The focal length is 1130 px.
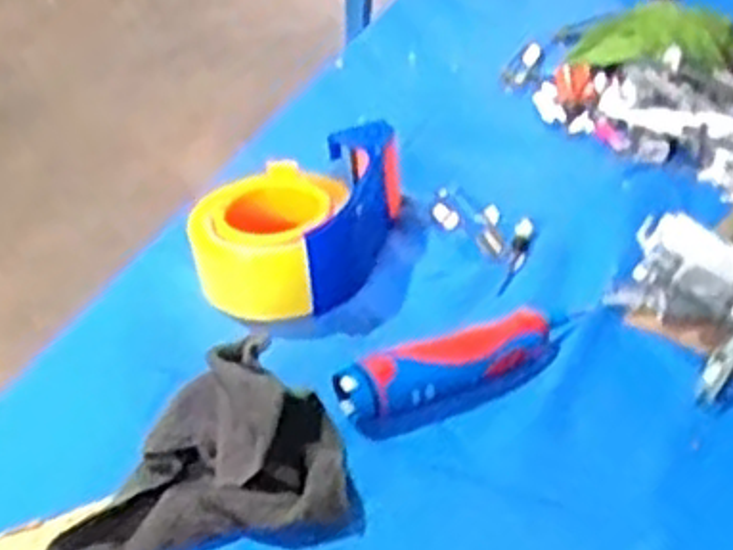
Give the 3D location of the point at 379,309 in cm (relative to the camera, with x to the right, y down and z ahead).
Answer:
(0.8, 2.2, 70.4)

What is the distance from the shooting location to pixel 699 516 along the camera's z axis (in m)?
0.54

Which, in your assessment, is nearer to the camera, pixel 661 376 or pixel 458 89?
pixel 661 376

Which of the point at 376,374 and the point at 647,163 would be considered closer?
the point at 376,374

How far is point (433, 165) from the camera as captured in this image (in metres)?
0.83

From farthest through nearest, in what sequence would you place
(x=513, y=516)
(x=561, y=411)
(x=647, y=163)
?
(x=647, y=163), (x=561, y=411), (x=513, y=516)

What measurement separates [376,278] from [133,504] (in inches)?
9.36

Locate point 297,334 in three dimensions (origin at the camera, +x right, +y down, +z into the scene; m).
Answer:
(-0.041, 0.036, 0.680)

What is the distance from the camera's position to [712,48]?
87.1cm

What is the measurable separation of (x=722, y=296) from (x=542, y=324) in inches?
3.82

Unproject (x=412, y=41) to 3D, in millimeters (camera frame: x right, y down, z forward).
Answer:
(39, -199, 984)

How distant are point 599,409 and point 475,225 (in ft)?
0.63

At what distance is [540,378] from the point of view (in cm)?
62.3

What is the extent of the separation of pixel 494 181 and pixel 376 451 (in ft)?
0.92

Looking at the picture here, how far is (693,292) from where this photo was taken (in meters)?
0.64

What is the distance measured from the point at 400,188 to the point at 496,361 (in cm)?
18.8

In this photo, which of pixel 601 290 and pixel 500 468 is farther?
pixel 601 290

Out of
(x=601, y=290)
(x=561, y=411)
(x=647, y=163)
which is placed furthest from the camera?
(x=647, y=163)

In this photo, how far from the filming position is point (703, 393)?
60.6 centimetres

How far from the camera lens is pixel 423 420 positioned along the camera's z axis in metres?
0.61

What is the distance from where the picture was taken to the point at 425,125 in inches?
34.82

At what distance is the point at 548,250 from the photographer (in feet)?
2.39

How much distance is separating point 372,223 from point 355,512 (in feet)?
0.83
